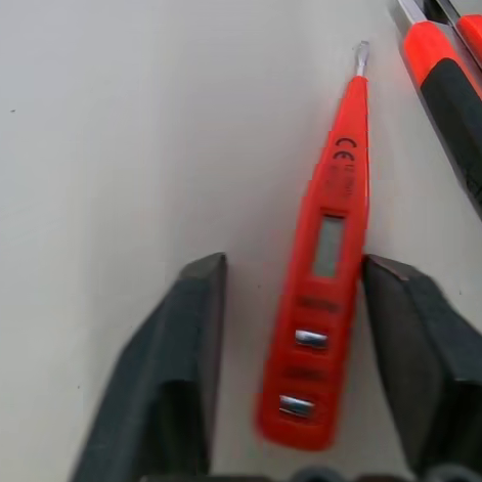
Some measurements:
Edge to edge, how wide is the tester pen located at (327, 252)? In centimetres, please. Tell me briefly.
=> The true width of the tester pen located at (327, 252) is 1.6cm.
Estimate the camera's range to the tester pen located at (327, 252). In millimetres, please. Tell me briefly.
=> The range from the camera to the tester pen located at (327, 252) is 93mm.
